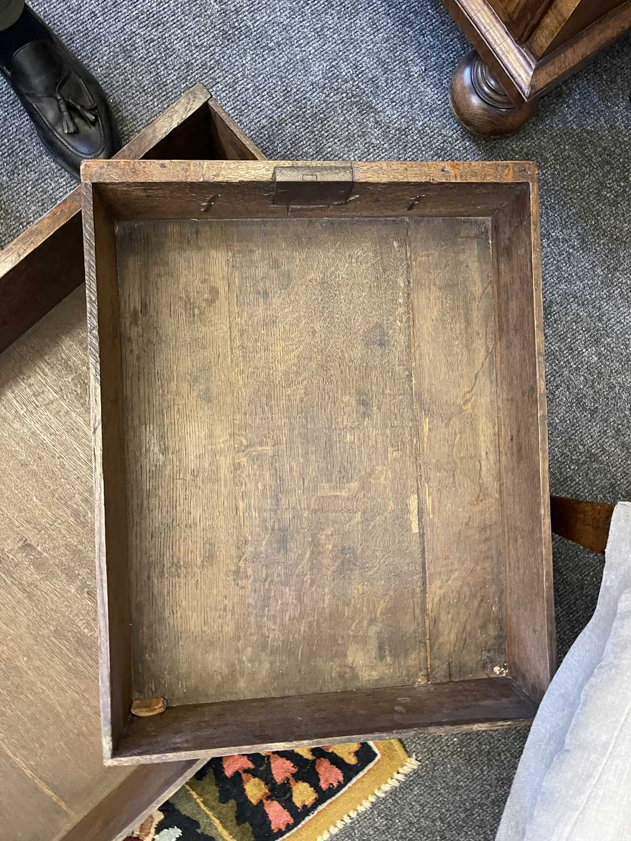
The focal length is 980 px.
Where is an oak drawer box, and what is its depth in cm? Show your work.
Pixel: (314, 452)
Edges: (314, 166), (318, 742)
Apparent size = √((318 − 314)² + (742 − 166)²) = 576 px
Real size ≈ 55.0 cm
Distance from the camera = focal length × real size / apparent size = 980 × 55.0 / 576 = 93.6 cm
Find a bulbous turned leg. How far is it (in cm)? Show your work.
Pixel: (484, 101)
Edges: (454, 70), (514, 131)
Apparent size = √((514 − 454)² + (131 − 70)²) = 86 px
Real size ≈ 10.5 cm
Distance from the camera = focal length × real size / apparent size = 980 × 10.5 / 86 = 119.7 cm
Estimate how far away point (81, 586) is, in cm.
104.8
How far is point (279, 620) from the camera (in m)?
0.937
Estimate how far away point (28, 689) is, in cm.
104.1
